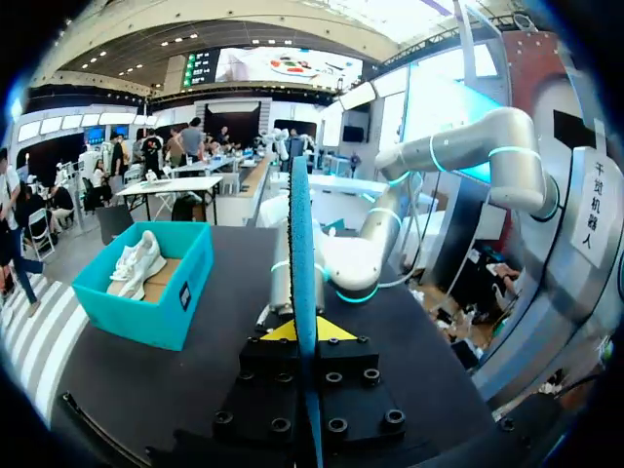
Camera-wise, point (397, 313) or point (443, 302), which is closer?
Point (397, 313).

What's the z-distance of point (400, 297) from the camera? Roughly is fine.
0.6 metres.

what depth is point (203, 99) at
Roughly is fine.
5.1 metres.

How far is point (423, 227) located from point (443, 302)? Roughly is fine.
0.8 metres.

Point (247, 93) closer than point (423, 227)?
No.

